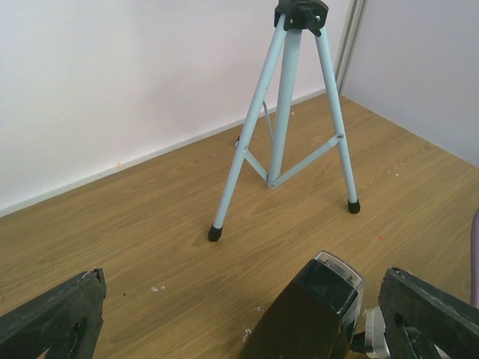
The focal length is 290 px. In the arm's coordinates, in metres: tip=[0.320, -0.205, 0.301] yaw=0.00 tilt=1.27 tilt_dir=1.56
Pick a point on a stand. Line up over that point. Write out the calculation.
Stand: pixel (295, 15)
Where the gripper would land: below the image
Gap right in the image ≈ 0.061 m
Gap up in the image ≈ 0.295 m
Image right, in the arm's axes = (cos(yaw), sin(yaw)) = (cos(0.00), sin(0.00)) = (1.000, 0.000)
Image up, in the arm's axes = (-sin(yaw), cos(yaw)) = (0.000, 1.000)
Move = gap right · image right + gap up · image up = 0.061 · (1.000, 0.000) + 0.295 · (0.000, 1.000) = (0.061, 0.295) m
New position = tip + move = (0.320, -0.205) + (0.061, 0.295) = (0.381, 0.090) m
Distance to move = √(0.061² + 0.295²) = 0.301 m
Lined up to begin with (within 0.02 m)? 0.301 ≥ 0.02, so no
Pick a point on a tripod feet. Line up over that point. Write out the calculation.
Tripod feet: pixel (215, 232)
Where the gripper would land: below the image
Gap right in the image ≈ -0.027 m
Gap up in the image ≈ 0.226 m
Image right, in the arm's axes = (cos(yaw), sin(yaw)) = (cos(0.00), sin(0.00)) = (1.000, 0.000)
Image up, in the arm's axes = (-sin(yaw), cos(yaw)) = (0.000, 1.000)
Move = gap right · image right + gap up · image up = -0.027 · (1.000, 0.000) + 0.226 · (0.000, 1.000) = (-0.027, 0.226) m
New position = tip + move = (0.320, -0.205) + (-0.027, 0.226) = (0.293, 0.021) m
Distance to move = √((-0.027)² + 0.226²) = 0.228 m
Lined up to begin with (within 0.02 m)? 0.228 ≥ 0.02, so no
